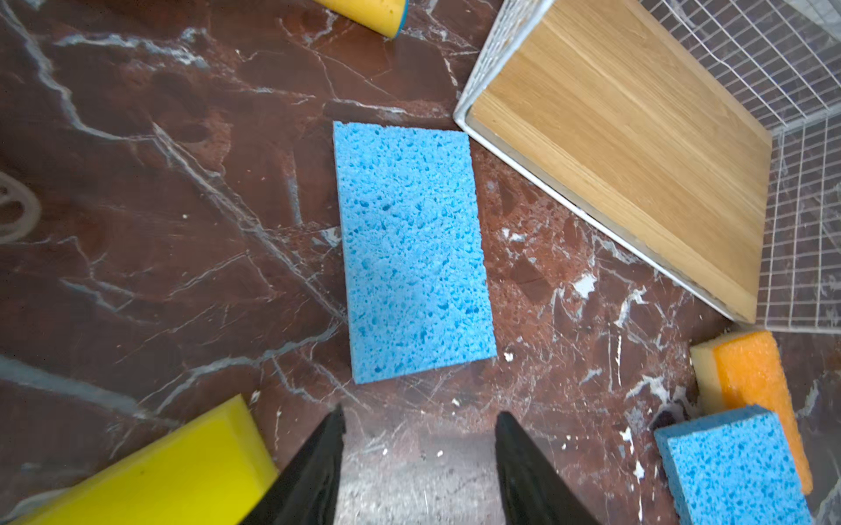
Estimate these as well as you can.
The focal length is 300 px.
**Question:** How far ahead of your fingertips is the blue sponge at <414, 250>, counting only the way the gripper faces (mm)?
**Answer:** 82

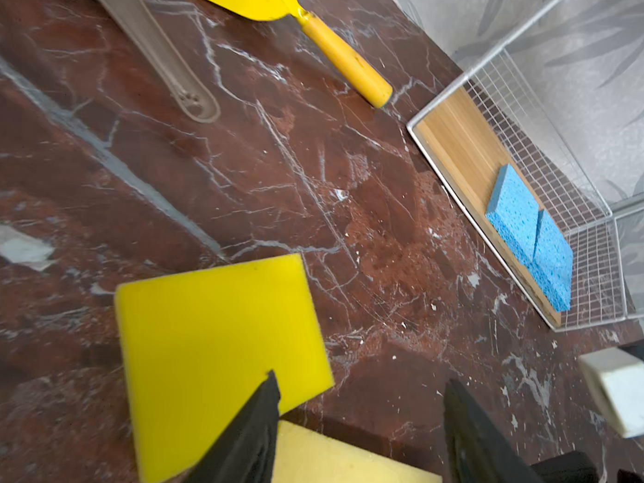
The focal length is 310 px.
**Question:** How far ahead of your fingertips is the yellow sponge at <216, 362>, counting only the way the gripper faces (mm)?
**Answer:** 37

